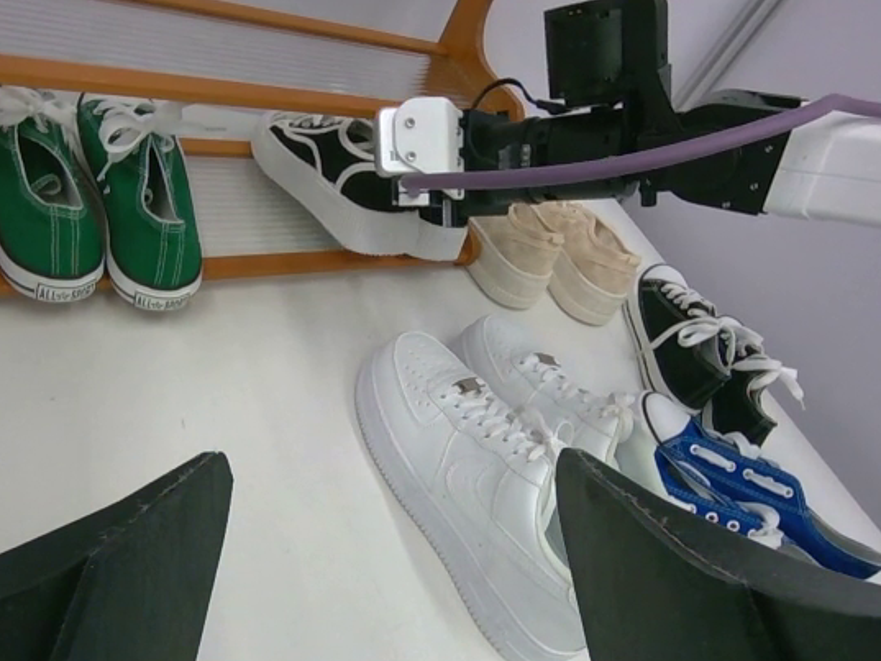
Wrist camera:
If the shoe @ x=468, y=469 were pushed farther away from the gripper in the camera view, which side of the gripper would it end up on, right or left?
Answer:
right
Which side of the gripper, from the camera's view, would a correct description put the white sneaker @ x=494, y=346 on, left or right?
Answer:
right
Treating the image as a 2D array with row 0 at the bottom, is the shoe in a lower-numbered row than the white sneaker?
Answer:
yes
